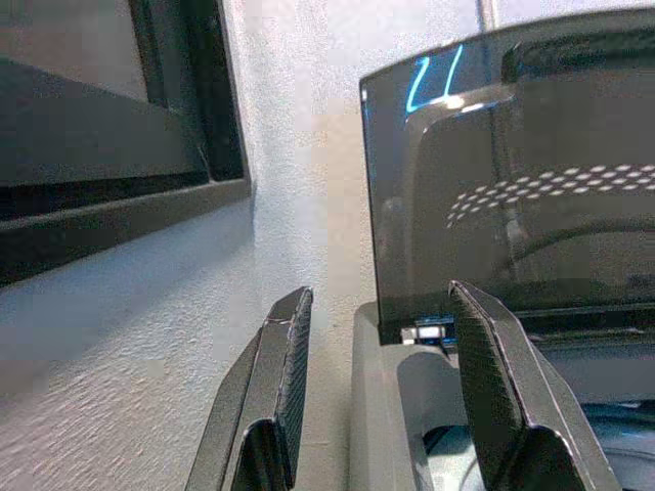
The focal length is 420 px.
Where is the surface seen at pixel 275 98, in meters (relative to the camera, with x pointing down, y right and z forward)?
(-0.220, -0.083, 0.628)

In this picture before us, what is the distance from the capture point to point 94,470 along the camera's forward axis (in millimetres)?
244

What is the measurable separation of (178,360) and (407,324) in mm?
231

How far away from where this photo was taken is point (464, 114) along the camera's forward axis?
1.378ft

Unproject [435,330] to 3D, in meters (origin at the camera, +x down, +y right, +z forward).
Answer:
(0.089, 0.108, 0.431)

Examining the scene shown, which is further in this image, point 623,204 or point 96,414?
point 623,204

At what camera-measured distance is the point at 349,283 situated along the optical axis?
0.67m

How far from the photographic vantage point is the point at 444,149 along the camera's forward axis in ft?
1.40

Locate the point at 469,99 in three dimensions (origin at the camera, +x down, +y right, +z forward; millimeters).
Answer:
(-146, 139, 418)

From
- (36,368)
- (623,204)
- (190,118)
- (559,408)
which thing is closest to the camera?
(559,408)

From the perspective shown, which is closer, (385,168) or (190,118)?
(385,168)

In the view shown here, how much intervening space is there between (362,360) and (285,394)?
35.6cm

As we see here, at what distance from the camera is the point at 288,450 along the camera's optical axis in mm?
74

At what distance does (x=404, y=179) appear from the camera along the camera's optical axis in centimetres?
43.8

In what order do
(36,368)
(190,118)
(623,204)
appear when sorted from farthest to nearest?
(190,118) > (623,204) > (36,368)

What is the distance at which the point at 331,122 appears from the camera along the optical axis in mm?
634

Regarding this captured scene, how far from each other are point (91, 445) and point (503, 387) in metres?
0.26

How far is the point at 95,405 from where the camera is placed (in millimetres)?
253

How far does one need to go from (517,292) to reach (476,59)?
0.24 m

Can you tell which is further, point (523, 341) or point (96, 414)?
point (96, 414)

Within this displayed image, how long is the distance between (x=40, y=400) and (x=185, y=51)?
1.649 feet

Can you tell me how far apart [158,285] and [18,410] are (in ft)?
0.56

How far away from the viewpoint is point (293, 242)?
0.67 m
